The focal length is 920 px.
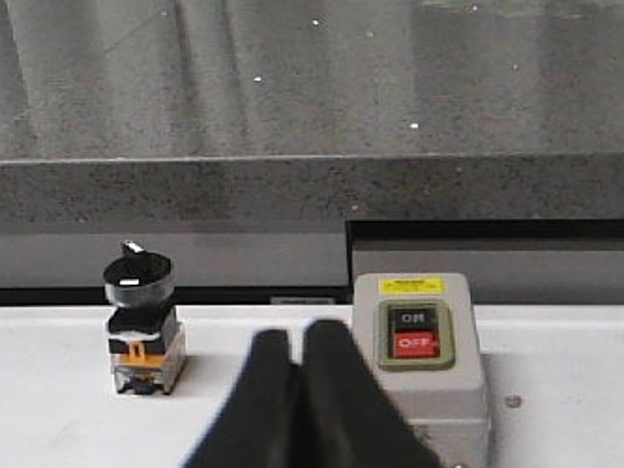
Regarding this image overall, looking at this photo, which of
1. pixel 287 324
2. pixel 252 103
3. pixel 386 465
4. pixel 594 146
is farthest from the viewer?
pixel 252 103

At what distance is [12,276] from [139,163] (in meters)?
0.122

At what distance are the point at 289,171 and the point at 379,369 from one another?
0.150 metres

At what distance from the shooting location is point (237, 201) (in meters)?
0.524

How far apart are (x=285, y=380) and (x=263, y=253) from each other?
456 mm

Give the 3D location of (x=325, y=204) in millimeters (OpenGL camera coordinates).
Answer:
(7, 16, -519)

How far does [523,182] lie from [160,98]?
0.880 feet

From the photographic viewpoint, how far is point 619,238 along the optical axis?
0.524 metres

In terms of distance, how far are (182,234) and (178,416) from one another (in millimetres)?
124

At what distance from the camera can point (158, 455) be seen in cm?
43.8

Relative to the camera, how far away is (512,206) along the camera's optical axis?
0.504m

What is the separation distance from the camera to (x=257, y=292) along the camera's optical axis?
1.854ft

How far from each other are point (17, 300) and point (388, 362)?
0.280 m

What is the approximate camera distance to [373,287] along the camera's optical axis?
461 mm

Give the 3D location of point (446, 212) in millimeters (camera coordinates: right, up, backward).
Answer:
(74, 12, -511)

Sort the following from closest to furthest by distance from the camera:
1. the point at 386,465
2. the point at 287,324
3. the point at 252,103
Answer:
the point at 386,465, the point at 287,324, the point at 252,103

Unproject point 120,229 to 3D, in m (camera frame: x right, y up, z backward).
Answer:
(-0.113, 0.003, -0.544)

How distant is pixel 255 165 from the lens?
1.683ft

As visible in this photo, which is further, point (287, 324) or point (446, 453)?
point (287, 324)

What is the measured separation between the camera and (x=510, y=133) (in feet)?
1.726

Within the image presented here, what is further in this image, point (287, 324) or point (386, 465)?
point (287, 324)

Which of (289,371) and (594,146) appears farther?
(594,146)

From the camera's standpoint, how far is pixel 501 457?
421 mm
